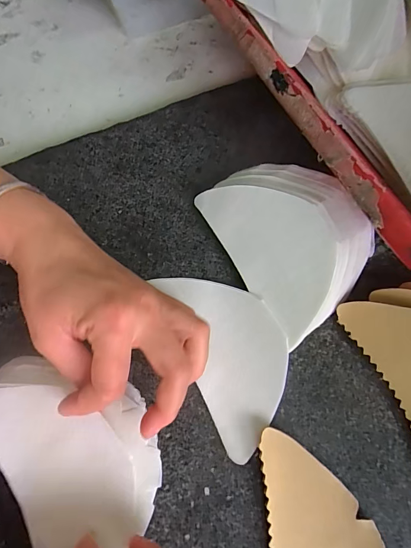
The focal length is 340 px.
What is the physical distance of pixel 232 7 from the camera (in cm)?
30.4

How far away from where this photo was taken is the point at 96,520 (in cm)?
21.5

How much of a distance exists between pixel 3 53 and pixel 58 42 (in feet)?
0.216

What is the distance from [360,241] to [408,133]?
0.375ft

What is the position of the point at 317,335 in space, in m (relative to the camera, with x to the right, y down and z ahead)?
(0.088, 0.049, 0.268)

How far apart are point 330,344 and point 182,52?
1.225 feet

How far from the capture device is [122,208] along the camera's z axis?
0.309m

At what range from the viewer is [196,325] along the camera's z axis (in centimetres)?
22.4

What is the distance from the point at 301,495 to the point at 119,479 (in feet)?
0.389

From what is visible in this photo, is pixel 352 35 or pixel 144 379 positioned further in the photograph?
pixel 352 35

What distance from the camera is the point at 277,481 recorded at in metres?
0.225

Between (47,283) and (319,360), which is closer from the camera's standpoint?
(47,283)

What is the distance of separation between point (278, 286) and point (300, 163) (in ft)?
0.395

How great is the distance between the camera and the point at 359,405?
0.252m

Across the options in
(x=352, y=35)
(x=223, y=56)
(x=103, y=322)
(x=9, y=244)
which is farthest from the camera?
(x=223, y=56)

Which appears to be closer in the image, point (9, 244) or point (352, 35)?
point (9, 244)

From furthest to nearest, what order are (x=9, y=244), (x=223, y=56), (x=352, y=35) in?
(x=223, y=56), (x=352, y=35), (x=9, y=244)

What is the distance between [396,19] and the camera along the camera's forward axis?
30.4cm

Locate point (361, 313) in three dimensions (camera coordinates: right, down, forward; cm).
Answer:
(11.8, 3.0, 25.9)

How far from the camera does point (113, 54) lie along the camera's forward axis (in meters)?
0.399

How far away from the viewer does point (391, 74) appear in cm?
31.7

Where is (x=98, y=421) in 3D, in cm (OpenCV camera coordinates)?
(-7.0, 9.5, 22.2)

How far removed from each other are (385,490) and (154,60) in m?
0.468
